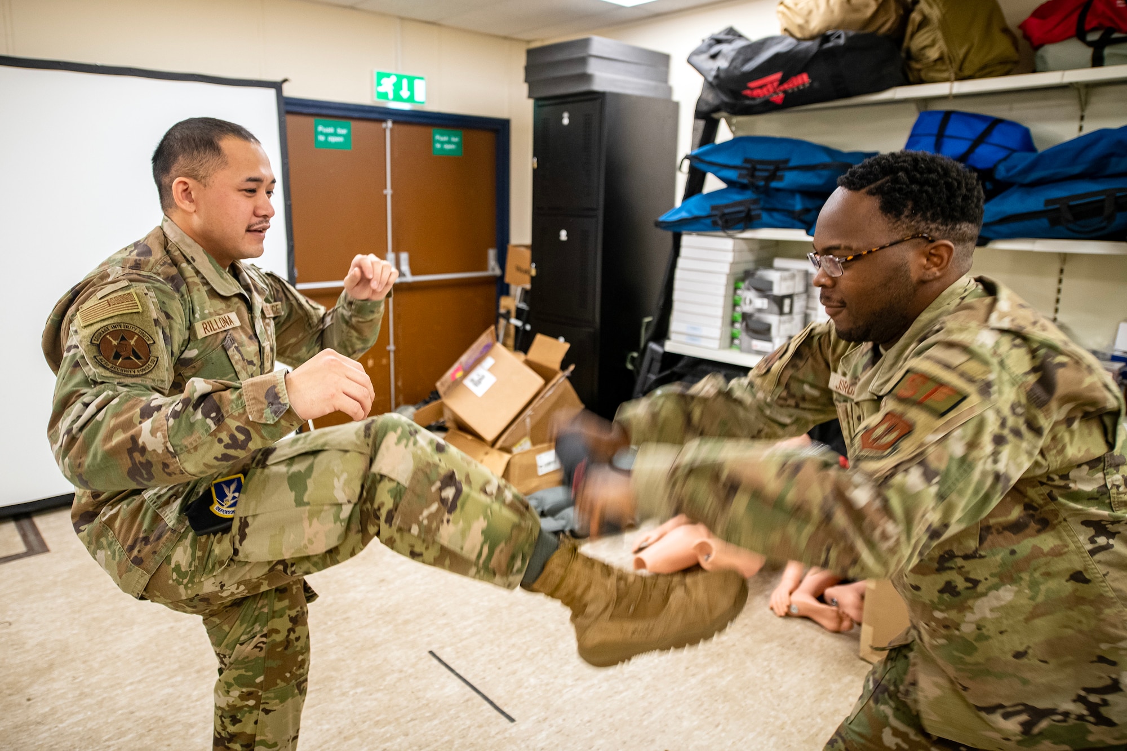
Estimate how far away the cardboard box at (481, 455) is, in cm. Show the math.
Endpoints: (444, 437), (506, 465)
True size: about 36.2 cm
Apparent size = sqrt((506 - 444)^2 + (465 - 437)^2) = 68 px
Focal length: about 750 px
Distance from the camera = focal length * true size / apparent size = 750 * 36.2 / 68 = 399.3 cm
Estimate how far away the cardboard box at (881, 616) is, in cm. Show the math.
Endpoints: (883, 579), (874, 663)
True size: about 28.2 cm
Apparent size = sqrt((883 - 874)^2 + (663 - 579)^2) = 84 px
Distance from the camera = focal length * true size / apparent size = 750 * 28.2 / 84 = 251.8 cm
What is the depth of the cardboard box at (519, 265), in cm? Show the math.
Endpoints: (518, 244), (518, 285)
True size: about 29.4 cm
Apparent size = 285 - 244 = 41 px
Distance from the camera = focal length * true size / apparent size = 750 * 29.4 / 41 = 537.8 cm
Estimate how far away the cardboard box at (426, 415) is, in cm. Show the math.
Endpoints: (412, 419), (443, 409)
True size: about 18.6 cm
Apparent size = sqrt((443 - 412)^2 + (419 - 409)^2) = 33 px
Distance from the camera = focal length * true size / apparent size = 750 * 18.6 / 33 = 422.7 cm
